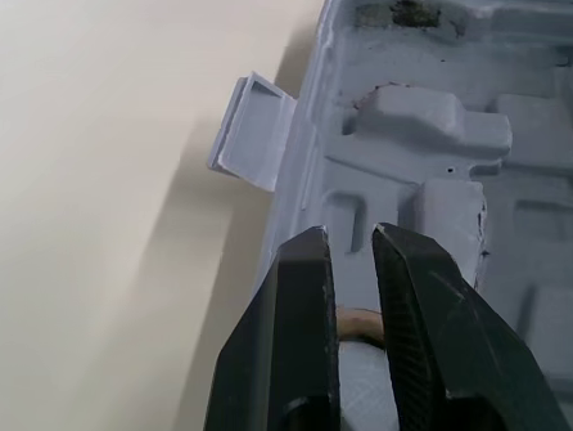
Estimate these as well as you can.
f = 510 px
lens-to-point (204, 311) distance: 0.143 metres
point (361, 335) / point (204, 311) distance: 0.044 metres
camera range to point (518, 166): 0.161 metres
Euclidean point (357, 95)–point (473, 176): 0.051 metres
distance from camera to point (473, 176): 0.161 metres
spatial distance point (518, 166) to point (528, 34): 0.070 metres
